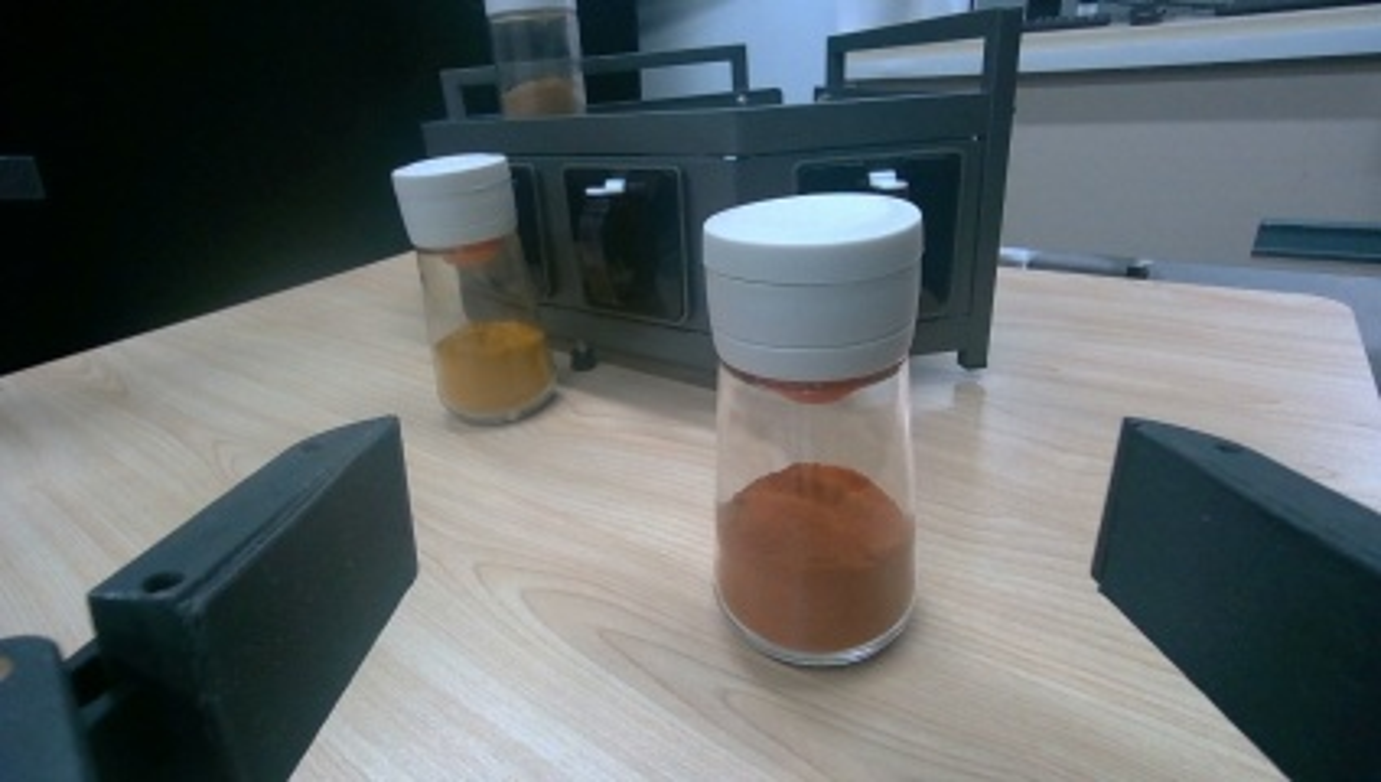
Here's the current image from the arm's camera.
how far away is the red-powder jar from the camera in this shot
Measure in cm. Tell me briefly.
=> Around 20.7 cm.
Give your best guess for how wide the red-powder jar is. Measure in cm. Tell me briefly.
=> 5.9 cm wide.
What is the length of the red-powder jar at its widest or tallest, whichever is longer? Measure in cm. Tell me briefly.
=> Approximately 15.2 cm.
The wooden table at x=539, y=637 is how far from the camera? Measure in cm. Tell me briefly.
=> Close to 26.9 cm.
